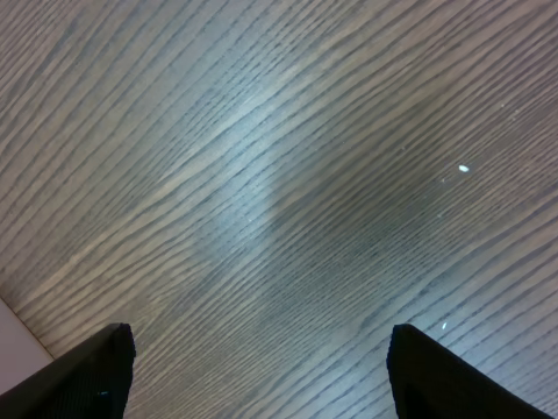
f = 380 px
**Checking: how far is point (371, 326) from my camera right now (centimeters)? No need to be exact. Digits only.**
27

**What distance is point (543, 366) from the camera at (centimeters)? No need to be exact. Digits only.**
27

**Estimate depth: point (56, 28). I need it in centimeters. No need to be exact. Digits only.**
25

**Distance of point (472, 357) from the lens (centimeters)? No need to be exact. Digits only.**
27

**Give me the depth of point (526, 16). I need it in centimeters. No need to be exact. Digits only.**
23

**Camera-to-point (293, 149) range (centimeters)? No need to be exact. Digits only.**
25

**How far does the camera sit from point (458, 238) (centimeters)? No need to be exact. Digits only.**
26

